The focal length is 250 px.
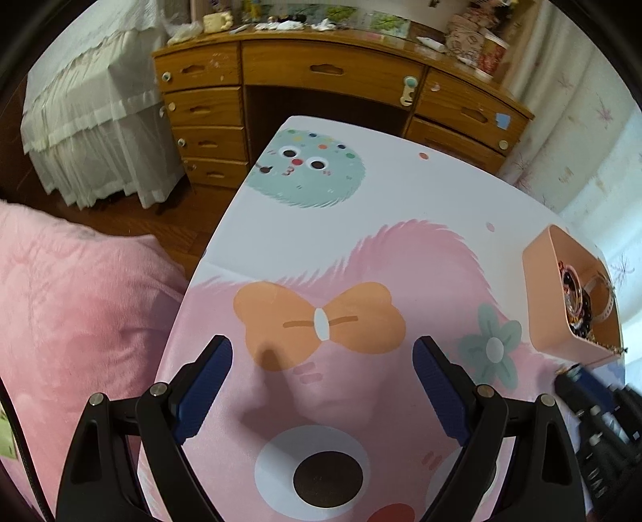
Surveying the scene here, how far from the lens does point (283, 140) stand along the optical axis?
238 mm

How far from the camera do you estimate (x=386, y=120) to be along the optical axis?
60.9 centimetres

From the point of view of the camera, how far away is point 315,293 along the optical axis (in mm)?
162

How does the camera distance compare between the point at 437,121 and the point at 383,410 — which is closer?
the point at 383,410

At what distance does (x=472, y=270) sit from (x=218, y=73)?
2.618ft

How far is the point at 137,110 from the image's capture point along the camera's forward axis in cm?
57.0

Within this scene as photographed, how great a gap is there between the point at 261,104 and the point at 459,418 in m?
0.90

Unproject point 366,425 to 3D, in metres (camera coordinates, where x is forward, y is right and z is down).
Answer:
(0.125, 0.028, 0.091)

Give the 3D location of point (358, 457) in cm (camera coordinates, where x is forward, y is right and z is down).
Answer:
(11.5, 2.3, 10.9)

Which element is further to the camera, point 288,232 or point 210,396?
point 288,232

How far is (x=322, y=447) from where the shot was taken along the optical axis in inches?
4.62

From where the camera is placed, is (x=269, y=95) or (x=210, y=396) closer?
(x=210, y=396)

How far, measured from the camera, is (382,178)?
22.2 centimetres

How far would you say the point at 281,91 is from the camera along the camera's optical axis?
2.099 feet

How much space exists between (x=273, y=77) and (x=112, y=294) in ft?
2.14

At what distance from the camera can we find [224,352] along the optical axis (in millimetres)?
104

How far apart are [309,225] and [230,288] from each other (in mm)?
76
